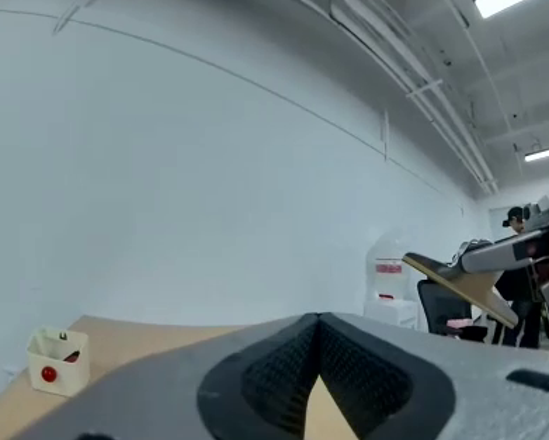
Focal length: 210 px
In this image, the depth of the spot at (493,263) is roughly 0.5 feet.
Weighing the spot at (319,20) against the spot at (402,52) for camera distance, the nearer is the spot at (402,52).
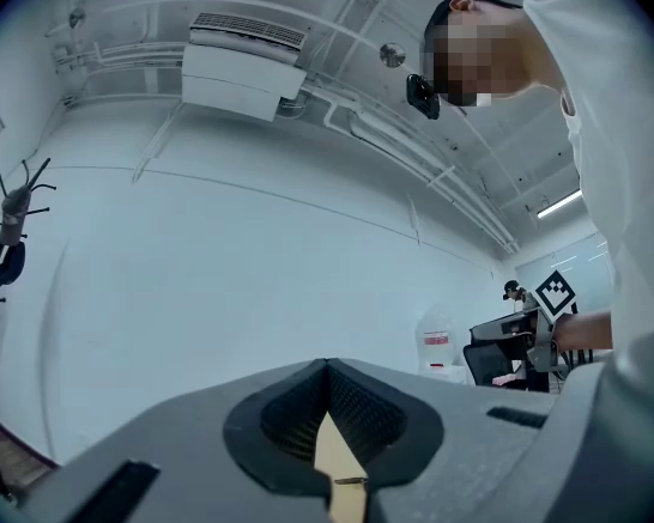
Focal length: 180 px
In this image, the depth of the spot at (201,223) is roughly 3.3 feet.
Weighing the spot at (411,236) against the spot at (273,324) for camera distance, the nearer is the spot at (273,324).
